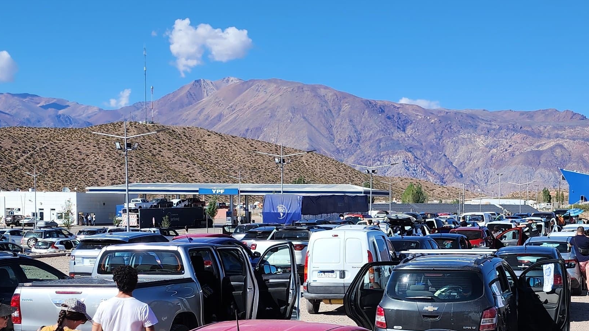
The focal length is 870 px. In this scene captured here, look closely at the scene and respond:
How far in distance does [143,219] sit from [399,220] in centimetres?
4127

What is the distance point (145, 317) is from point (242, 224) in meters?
67.8

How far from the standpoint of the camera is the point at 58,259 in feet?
134

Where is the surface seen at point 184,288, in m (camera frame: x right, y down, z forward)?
(-1.46, 1.65, 11.69)

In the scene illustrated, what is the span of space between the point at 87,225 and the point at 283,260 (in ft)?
203

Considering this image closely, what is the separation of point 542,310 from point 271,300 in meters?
5.03

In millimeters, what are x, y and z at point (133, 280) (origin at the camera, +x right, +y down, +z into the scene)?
(-1410, 1028, 7817)

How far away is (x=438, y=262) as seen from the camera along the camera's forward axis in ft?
36.1

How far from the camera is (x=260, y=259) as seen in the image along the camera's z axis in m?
15.2

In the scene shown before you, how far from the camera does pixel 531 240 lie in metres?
23.1

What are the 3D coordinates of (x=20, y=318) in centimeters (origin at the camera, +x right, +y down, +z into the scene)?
(-340, 193, 1111)

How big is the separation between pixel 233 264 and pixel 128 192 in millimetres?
42474

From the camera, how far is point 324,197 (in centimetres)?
7250

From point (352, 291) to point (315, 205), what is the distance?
58.8 meters

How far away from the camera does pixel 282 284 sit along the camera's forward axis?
1672 centimetres

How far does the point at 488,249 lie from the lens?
1674cm

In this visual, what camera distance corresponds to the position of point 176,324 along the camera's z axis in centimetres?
1144

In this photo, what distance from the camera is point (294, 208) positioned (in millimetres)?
66740
